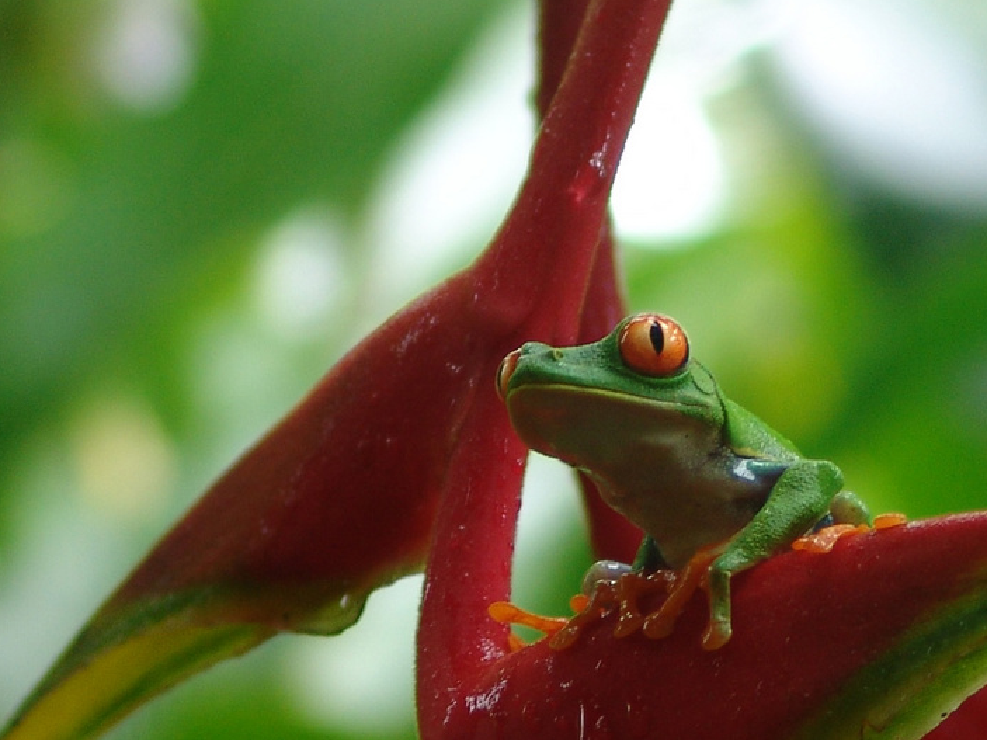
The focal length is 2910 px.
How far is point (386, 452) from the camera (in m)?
0.318
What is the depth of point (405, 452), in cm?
31.8
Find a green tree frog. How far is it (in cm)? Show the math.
Location: (667, 472)
Opposite edges: (527, 341), (768, 556)
Span in the image = sqrt((768 - 527)**2 + (556 - 341)**2) = 323 px
Actual span ~ 4.3 cm
Depth = focal length * actual span / span in the image = 2910 * 4.3 / 323 = 38.7 cm
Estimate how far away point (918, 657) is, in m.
0.282
